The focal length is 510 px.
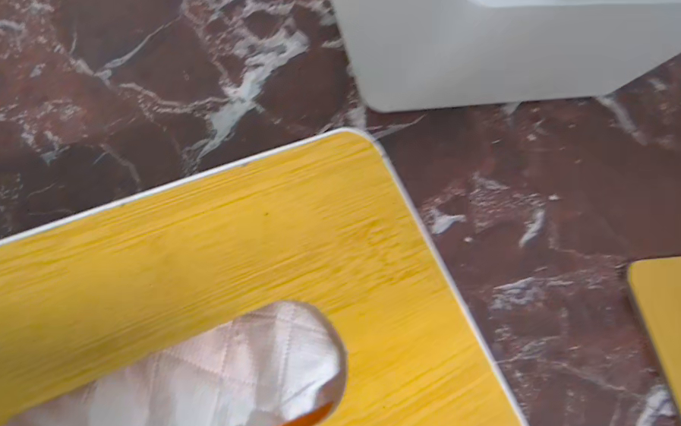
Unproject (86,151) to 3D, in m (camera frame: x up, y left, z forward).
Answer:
(0.031, 0.133, 0.244)

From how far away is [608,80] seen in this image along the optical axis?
1.320 ft

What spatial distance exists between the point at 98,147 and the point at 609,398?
31.2 cm

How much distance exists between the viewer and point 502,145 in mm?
377

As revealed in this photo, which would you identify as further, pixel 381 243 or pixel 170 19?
pixel 170 19

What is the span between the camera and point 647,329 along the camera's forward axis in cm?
37.0

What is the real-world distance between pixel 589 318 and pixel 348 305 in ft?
0.741

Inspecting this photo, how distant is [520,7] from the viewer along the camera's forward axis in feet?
0.879

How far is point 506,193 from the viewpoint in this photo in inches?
14.31

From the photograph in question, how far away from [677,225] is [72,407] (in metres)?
0.406

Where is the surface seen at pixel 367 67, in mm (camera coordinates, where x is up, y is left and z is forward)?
(83, -13, 327)

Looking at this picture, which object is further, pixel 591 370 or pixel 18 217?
pixel 591 370

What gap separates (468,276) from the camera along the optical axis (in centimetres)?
32.8

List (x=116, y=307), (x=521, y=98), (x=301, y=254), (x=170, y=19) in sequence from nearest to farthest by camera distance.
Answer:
(x=116, y=307) → (x=301, y=254) → (x=170, y=19) → (x=521, y=98)

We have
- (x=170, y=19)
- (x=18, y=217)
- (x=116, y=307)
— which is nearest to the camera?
(x=116, y=307)

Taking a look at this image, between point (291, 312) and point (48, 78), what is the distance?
0.186 meters

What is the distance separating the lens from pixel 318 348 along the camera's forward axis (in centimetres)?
17.4

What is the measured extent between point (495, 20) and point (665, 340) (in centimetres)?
21.7

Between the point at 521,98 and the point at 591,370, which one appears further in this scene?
the point at 521,98

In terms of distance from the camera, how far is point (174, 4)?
0.982 ft

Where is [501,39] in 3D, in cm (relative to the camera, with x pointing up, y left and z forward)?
(8.3, -7.5, 29.4)

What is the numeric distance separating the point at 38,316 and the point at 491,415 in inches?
5.83

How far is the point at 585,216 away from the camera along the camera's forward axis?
386 millimetres
